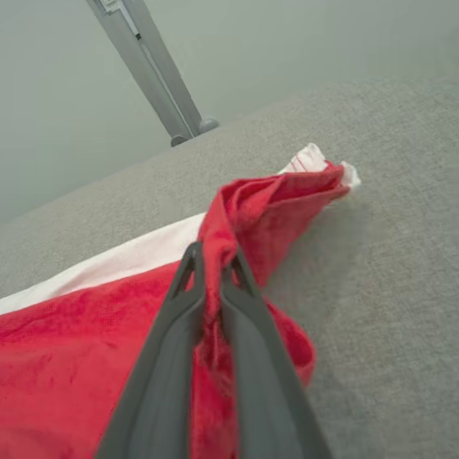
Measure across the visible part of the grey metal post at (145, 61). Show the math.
Physical size ≈ 7.4 cm
Edge pixels: (130, 71), (167, 49)
Size in the image = sqrt((167 - 130)^2 + (71 - 49)^2) = 43 px
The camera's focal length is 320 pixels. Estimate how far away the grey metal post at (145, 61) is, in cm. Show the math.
Depth = focal length * physical size / size in the image = 320 * 7.4 / 43 = 55.1 cm
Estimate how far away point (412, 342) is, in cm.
13.1
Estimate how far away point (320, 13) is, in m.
0.50
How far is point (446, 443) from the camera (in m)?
0.11
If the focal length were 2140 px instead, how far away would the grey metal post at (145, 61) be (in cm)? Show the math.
Depth = focal length * physical size / size in the image = 2140 * 7.4 / 43 = 368.3 cm
